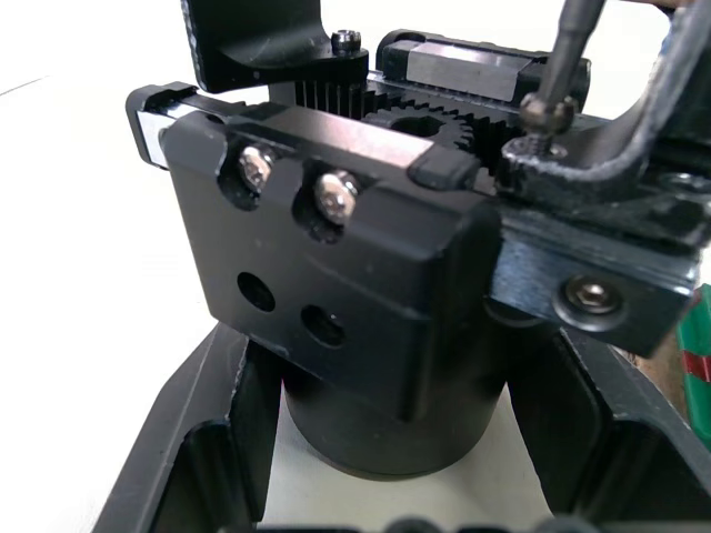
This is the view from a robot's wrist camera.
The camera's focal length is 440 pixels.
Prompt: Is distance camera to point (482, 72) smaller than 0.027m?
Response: no

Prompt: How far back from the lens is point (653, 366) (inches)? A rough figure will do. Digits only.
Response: 4

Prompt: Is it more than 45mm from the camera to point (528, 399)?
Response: yes

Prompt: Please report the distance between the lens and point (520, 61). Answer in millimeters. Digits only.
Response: 63

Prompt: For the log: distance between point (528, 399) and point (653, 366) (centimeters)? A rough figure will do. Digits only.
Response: 5

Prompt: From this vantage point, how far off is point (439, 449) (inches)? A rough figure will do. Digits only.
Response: 3

